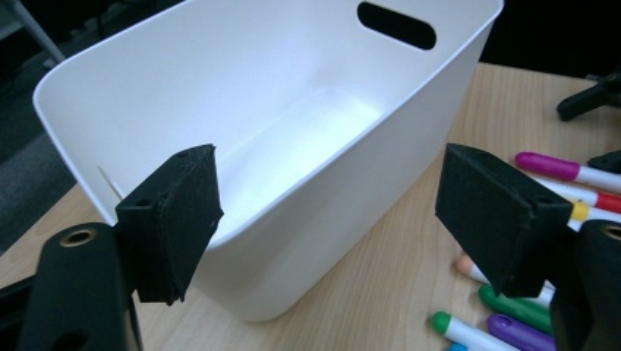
farther from viewpoint point [555, 183] vs point [322, 230]: point [555, 183]
deeper object, point [391, 125] vs point [542, 142]: point [542, 142]
nearest to cam (point [158, 138]|point [347, 85]): point [158, 138]
lens-to-point [605, 103] distance (cm): 30.4
